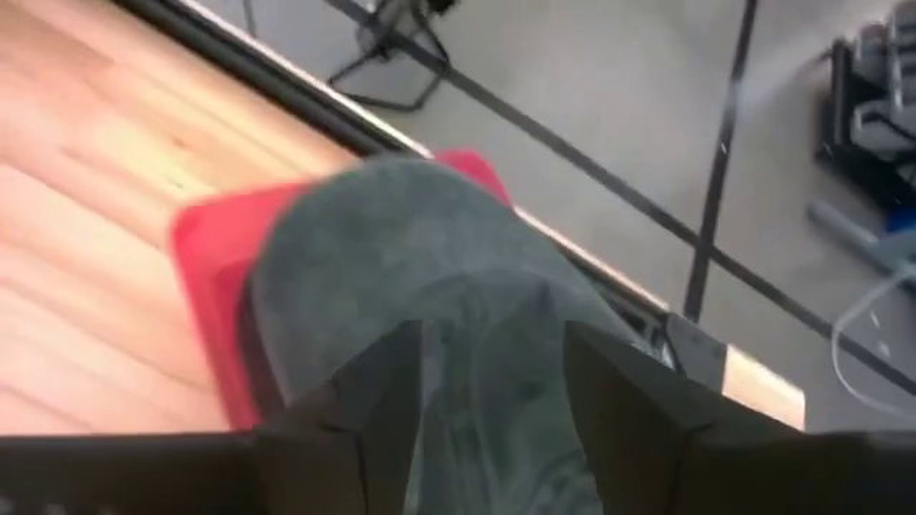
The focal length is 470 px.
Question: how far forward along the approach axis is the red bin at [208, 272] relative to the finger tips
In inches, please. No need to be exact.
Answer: About 5 in

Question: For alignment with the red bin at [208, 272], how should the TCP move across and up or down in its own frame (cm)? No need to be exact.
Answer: Left by 13 cm, then down by 3 cm

